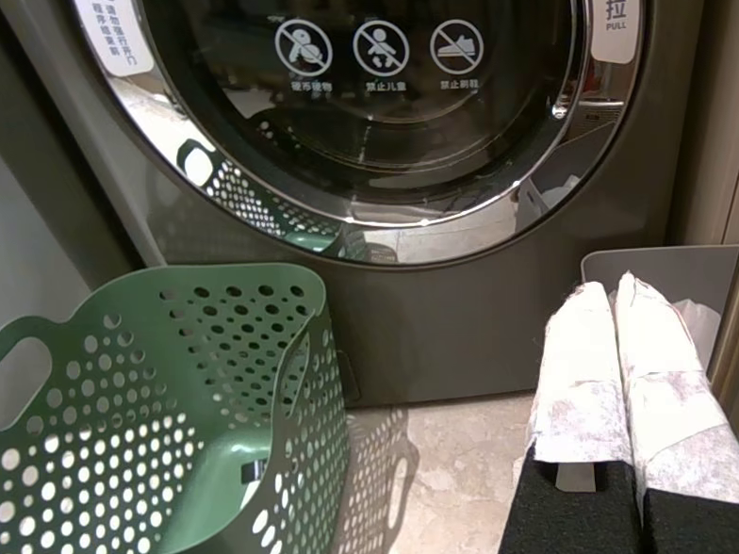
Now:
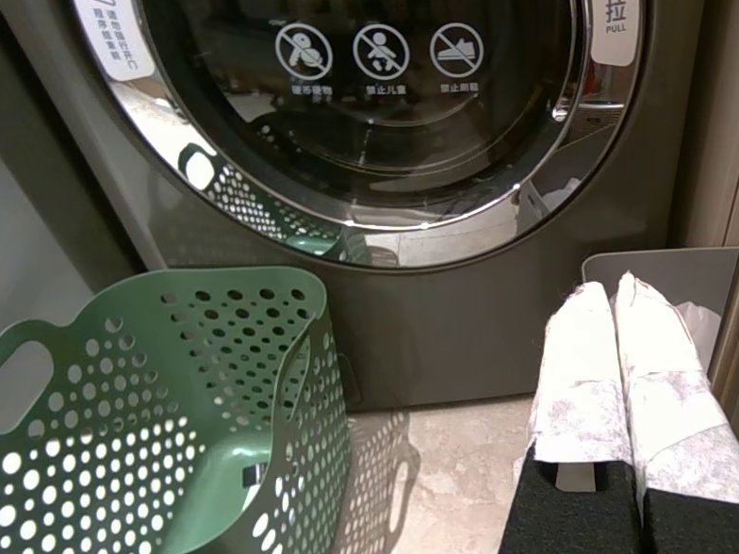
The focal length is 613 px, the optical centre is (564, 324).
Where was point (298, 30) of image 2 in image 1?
[297, 26]
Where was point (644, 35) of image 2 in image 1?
[644, 32]
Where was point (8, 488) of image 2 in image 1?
[6, 484]
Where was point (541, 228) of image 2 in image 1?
[540, 225]
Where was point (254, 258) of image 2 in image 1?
[253, 255]
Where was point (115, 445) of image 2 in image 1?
[114, 441]
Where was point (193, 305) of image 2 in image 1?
[192, 302]
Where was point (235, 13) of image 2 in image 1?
[234, 9]
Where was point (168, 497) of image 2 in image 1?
[166, 494]
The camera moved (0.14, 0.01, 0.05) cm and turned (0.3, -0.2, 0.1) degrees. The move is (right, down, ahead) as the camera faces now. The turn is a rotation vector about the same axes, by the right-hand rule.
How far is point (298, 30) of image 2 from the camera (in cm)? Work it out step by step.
Match in image 1: (297, 26)
Lens distortion: small
Without the rotation = (297, 26) rotated by (-0.3, 0.2, -0.1) degrees = (300, 31)
Parallax in x = 300 − 298 = 2 px, too small to triangulate
Depth by eye ≈ 57.9 cm
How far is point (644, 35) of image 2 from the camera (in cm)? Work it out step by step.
Match in image 1: (644, 32)
Lens distortion: small
Without the rotation = (644, 32) rotated by (-0.3, 0.2, -0.1) degrees = (645, 36)
Parallax in x = 645 − 644 = 1 px, too small to triangulate
Depth by eye ≈ 63.1 cm
